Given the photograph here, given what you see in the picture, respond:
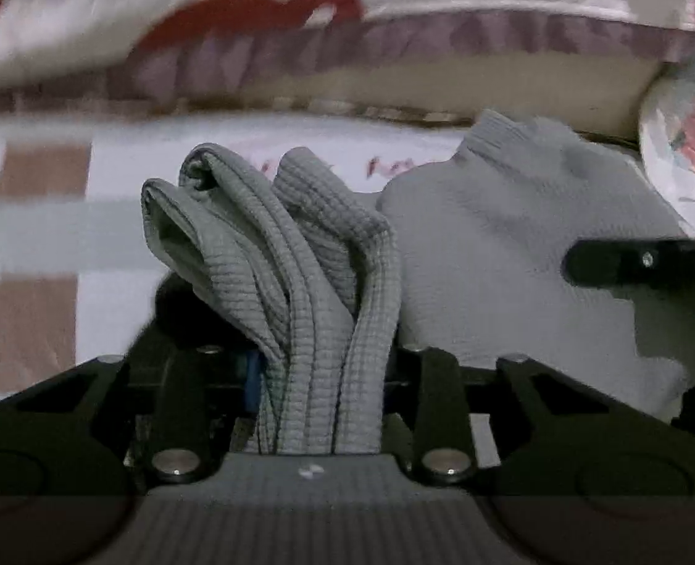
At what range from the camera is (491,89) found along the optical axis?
17.53 inches

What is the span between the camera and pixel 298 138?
1.182 ft

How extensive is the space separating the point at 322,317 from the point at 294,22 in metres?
0.305

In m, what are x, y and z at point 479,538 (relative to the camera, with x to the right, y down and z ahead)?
(0.017, 0.033, 0.051)

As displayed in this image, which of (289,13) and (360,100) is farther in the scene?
(360,100)

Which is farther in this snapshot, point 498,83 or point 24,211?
point 498,83

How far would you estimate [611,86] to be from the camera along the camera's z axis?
0.490 m

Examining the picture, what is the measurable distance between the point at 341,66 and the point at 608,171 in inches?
10.25

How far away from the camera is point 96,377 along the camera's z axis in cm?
8.4

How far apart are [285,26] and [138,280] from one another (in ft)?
0.776

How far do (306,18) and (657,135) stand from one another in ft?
1.766

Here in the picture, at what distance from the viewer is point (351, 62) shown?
37.5cm

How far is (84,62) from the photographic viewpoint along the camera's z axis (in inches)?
11.40

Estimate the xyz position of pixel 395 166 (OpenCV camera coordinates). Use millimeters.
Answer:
(40, -95, 372)

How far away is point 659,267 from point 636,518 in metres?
0.161

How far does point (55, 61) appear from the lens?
278 millimetres

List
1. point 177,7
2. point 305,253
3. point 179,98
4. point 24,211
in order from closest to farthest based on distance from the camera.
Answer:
point 305,253, point 24,211, point 177,7, point 179,98

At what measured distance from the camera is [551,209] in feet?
0.670

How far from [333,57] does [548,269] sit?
276mm

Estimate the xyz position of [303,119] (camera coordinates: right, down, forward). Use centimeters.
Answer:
(-3.7, -14.1, 38.3)

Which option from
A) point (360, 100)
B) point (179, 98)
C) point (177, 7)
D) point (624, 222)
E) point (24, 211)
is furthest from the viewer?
point (360, 100)

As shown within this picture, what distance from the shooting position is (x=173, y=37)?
303mm
